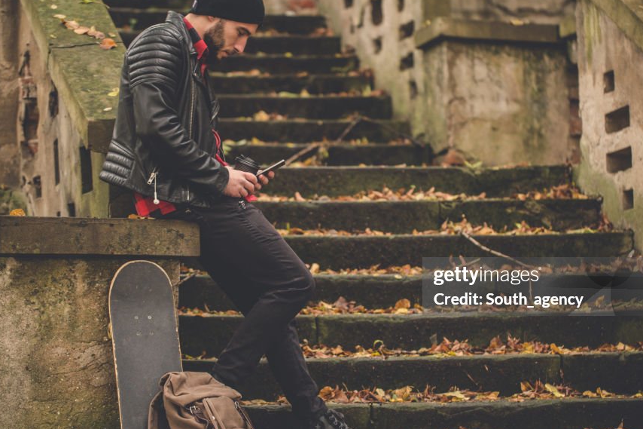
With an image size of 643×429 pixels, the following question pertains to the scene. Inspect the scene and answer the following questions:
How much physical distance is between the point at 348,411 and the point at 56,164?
122 inches

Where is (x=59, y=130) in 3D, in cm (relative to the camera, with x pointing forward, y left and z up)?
(1100, 156, 50)

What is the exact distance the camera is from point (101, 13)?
11.5 m

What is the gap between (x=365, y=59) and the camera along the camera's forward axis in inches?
745

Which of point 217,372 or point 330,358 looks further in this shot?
point 330,358

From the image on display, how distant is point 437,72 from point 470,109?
1.46 feet

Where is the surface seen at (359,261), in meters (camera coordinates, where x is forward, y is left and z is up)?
(12.05, -0.25, -0.30)

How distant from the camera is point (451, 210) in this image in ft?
42.9

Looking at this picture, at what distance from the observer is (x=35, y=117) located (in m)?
12.5

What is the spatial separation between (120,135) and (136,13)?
10.5 m

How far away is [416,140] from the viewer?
16.3 metres

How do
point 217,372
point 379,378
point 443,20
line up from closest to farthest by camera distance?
point 217,372, point 379,378, point 443,20

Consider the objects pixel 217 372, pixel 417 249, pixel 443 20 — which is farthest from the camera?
pixel 443 20

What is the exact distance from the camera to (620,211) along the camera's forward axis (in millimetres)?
13128

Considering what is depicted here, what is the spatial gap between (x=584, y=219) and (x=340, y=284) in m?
2.95

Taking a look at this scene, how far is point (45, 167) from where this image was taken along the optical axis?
11969mm

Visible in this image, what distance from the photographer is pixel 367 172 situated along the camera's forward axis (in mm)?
13768

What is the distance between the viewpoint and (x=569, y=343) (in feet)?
35.6

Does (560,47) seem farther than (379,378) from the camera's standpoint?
Yes

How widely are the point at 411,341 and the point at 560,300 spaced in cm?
133

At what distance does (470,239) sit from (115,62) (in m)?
2.85

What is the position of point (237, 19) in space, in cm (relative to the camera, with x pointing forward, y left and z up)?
(853, 39, 90)

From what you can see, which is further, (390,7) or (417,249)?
(390,7)
